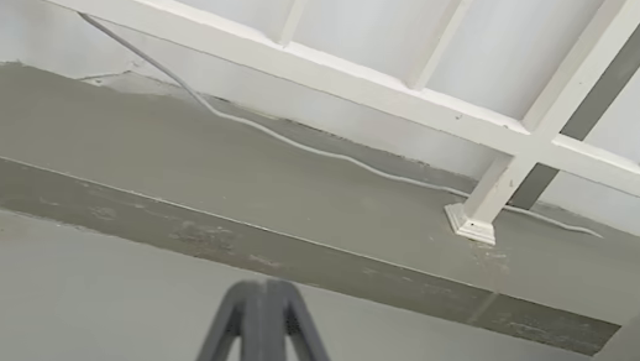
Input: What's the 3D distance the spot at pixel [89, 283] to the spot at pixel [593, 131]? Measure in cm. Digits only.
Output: 92.9
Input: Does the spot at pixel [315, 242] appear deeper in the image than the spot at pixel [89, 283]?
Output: yes
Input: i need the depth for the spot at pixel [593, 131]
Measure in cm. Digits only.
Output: 117.8
